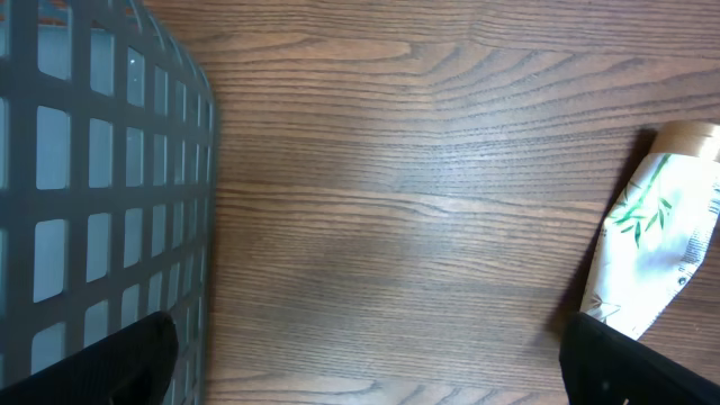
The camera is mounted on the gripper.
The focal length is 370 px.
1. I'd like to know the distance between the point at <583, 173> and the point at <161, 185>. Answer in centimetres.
30.9 cm
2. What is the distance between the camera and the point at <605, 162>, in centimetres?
29.8 cm
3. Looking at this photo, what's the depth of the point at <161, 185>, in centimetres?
19.6 cm
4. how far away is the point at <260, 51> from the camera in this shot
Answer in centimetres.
30.5 cm
